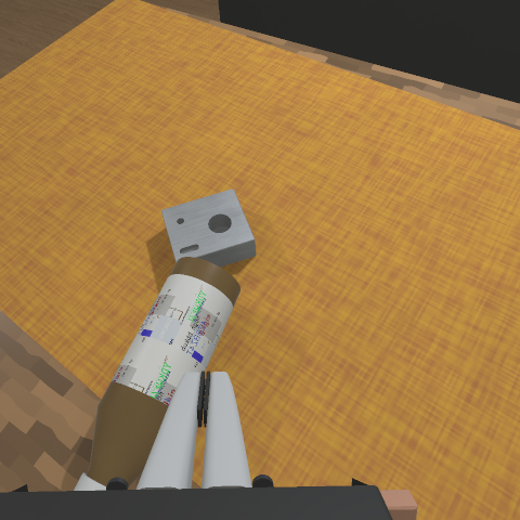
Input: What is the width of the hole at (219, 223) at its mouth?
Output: About 1.9 centimetres
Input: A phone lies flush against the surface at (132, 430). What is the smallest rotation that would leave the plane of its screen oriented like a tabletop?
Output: About 30 deg
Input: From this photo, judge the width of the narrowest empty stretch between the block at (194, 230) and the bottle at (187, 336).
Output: About 0.5 centimetres
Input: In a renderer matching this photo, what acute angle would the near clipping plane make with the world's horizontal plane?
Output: About 31 deg
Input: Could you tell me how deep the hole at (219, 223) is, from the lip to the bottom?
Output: About 1.7 centimetres
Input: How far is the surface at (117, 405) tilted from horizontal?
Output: About 15 deg
